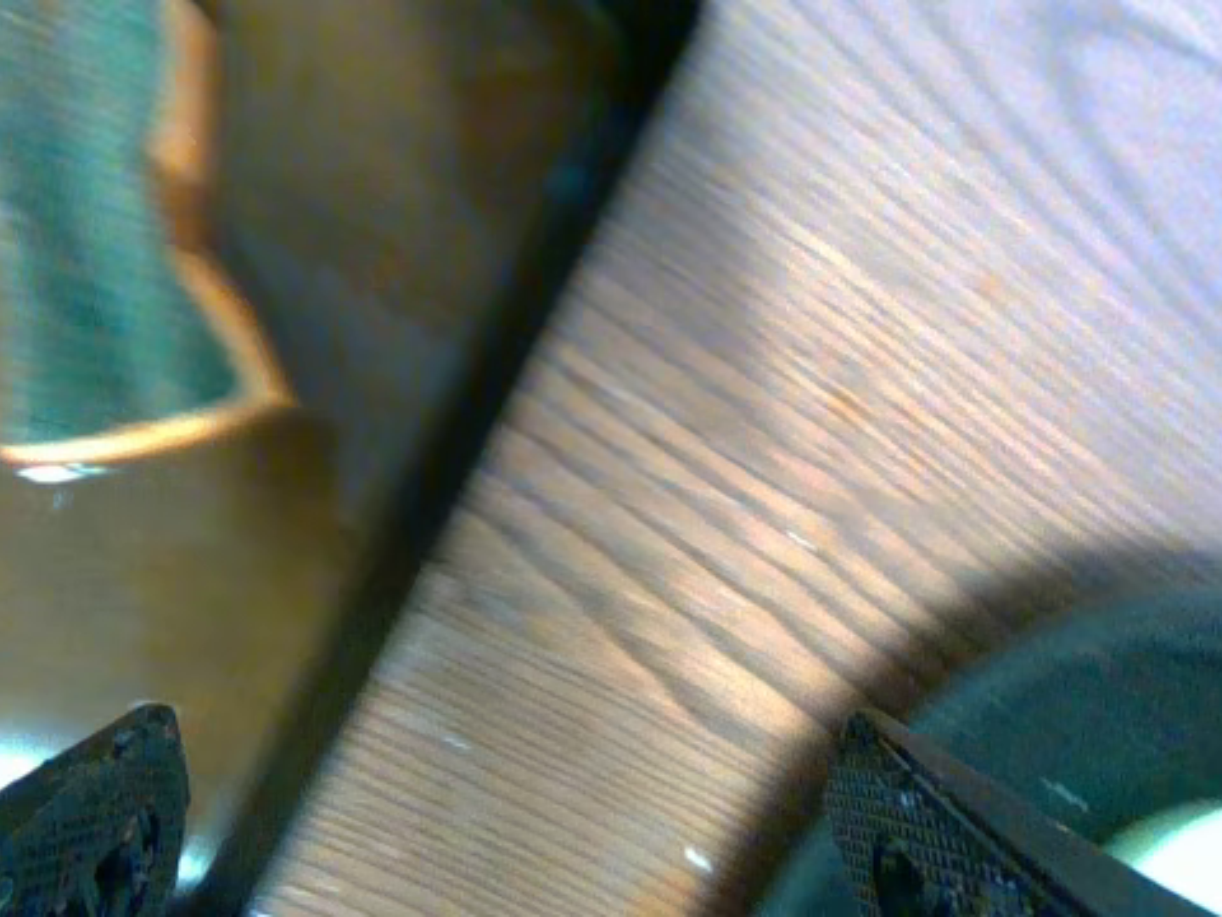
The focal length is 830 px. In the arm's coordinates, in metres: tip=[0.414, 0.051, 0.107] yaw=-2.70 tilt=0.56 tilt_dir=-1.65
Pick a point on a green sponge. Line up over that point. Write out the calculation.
Green sponge: pixel (72, 255)
Where the gripper would land: (368, 607)
Gap right in the picture ≈ -0.062 m
Gap up in the picture ≈ 0.074 m
Picture right, in the arm's axes = (cos(yaw), sin(yaw)) = (cos(-2.70), sin(-2.70)) = (-0.904, -0.427)
Picture up, in the arm's axes = (-sin(yaw), cos(yaw)) = (0.427, -0.904)
Move = gap right × picture right + gap up × picture up = -0.062 × (-0.904, -0.427) + 0.074 × (0.427, -0.904) = (0.088, -0.040) m
Target = tip + move = (0.414, 0.051) + (0.088, -0.040) = (0.502, 0.011) m
Distance to move = √(0.088² + (-0.040)²) = 0.097 m
Lined up before the move (within 0.02 m)? 0.097 ≥ 0.02, so no
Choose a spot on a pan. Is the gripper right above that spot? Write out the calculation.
Pan: pixel (454, 485)
Where the gripper would land: (368, 607)
Gap right in the picture ≈ 0.022 m
Gap up in the picture ≈ 0.030 m
Picture right, in the arm's axes = (cos(yaw), sin(yaw)) = (cos(-2.70), sin(-2.70)) = (-0.904, -0.427)
Picture up, in the arm's axes = (-sin(yaw), cos(yaw)) = (0.427, -0.904)
Move = gap right × picture right + gap up × picture up = 0.022 × (-0.904, -0.427) + 0.030 × (0.427, -0.904) = (-0.007, -0.037) m
Target = tip + move = (0.414, 0.051) + (-0.007, -0.037) = (0.407, 0.014) m
Distance to move = √((-0.007)² + (-0.037)²) = 0.038 m
Lined up (within 0.02 m)? 0.038 ≥ 0.02, so no
